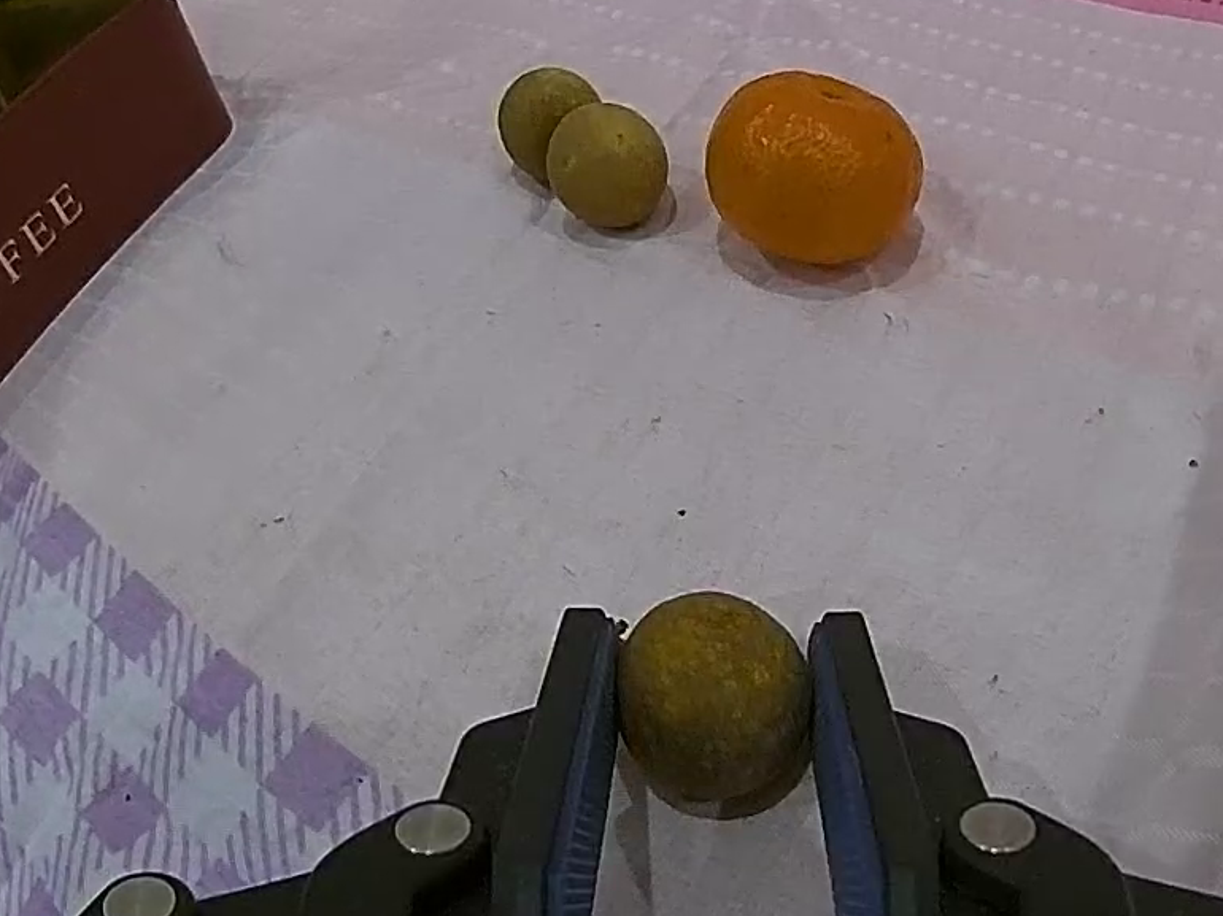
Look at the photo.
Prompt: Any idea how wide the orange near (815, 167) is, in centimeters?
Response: roughly 3.9 centimeters

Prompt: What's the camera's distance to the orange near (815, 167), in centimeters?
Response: roughly 16.4 centimeters

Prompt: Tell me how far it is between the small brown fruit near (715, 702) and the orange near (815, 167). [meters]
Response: roughly 0.095 meters

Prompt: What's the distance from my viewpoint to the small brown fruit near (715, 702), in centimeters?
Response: roughly 10.6 centimeters

